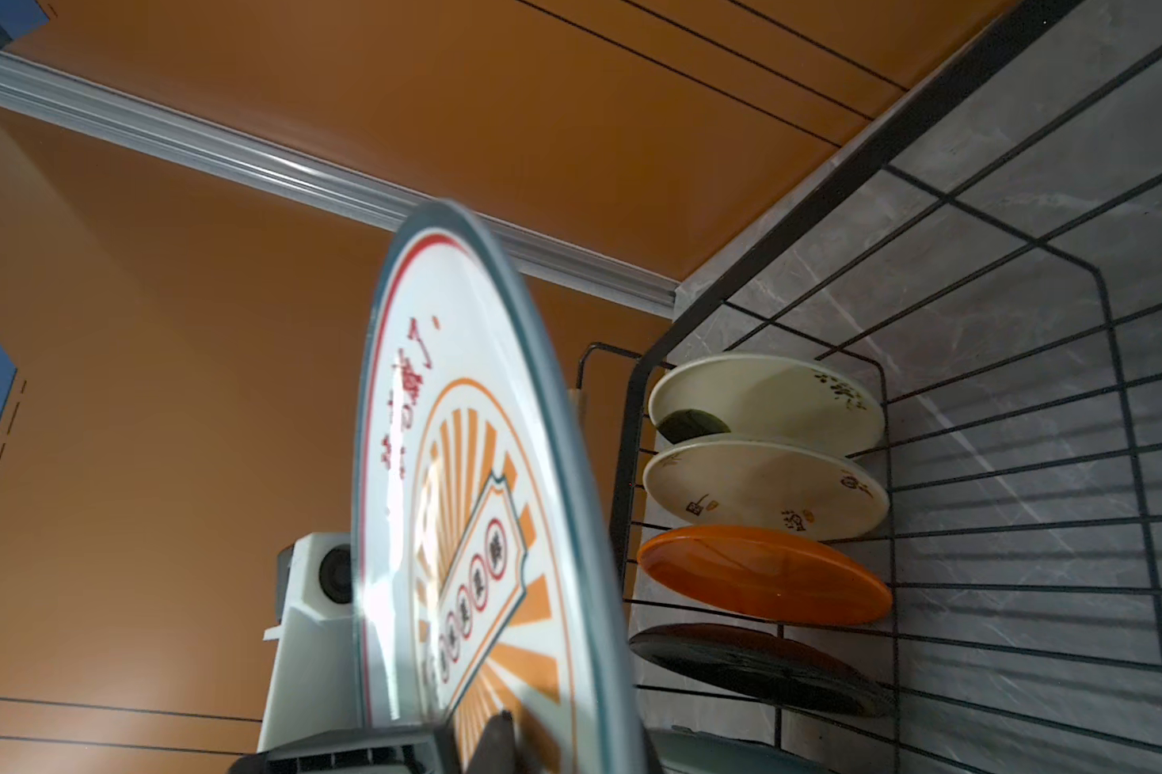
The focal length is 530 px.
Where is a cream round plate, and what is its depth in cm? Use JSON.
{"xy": [725, 480], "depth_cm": 37.0}
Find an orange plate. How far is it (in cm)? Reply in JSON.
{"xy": [762, 573], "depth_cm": 33.6}
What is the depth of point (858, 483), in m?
0.314
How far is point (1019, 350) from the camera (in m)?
0.290
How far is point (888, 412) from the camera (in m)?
0.367
